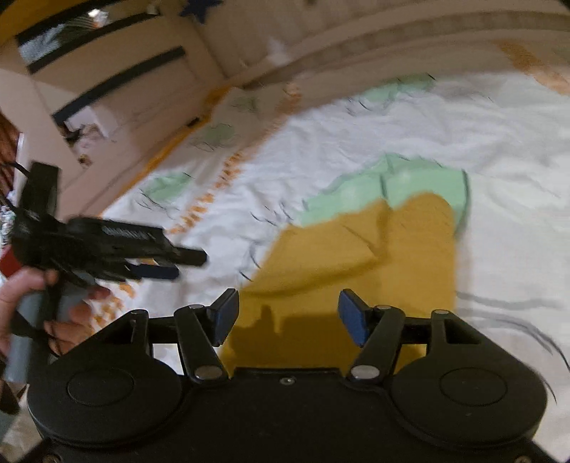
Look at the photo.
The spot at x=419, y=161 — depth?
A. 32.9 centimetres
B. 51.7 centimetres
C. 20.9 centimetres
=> A
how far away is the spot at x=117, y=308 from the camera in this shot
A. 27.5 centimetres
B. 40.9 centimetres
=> B
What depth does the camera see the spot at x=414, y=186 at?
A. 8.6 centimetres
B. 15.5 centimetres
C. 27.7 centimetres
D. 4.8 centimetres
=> C
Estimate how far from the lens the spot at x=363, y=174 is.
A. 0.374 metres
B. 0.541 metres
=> A
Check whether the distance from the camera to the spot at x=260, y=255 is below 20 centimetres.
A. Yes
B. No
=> B
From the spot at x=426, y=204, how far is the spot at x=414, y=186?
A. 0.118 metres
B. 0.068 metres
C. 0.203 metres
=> B
